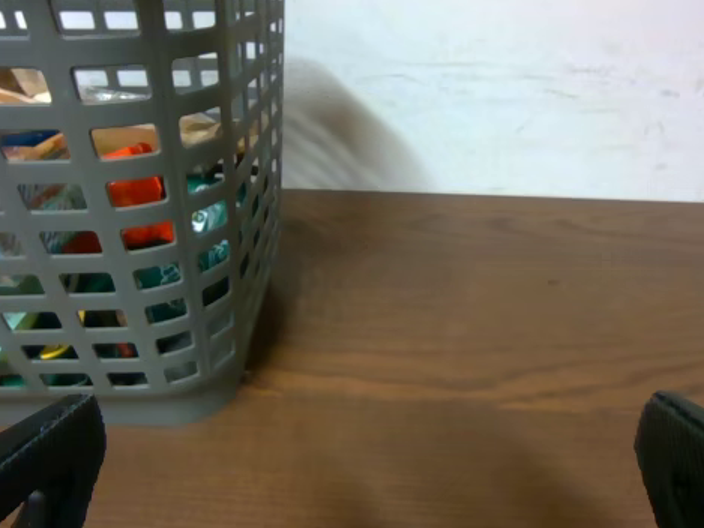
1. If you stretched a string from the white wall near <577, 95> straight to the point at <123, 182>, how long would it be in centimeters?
50.4
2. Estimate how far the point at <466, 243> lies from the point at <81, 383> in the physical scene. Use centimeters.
36.5
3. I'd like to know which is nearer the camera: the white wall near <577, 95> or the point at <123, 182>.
point at <123, 182>
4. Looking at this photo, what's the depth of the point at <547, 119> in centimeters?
55.3
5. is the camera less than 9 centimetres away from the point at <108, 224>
No
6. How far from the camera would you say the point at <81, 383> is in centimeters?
27.9
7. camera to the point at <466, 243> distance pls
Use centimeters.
50.7
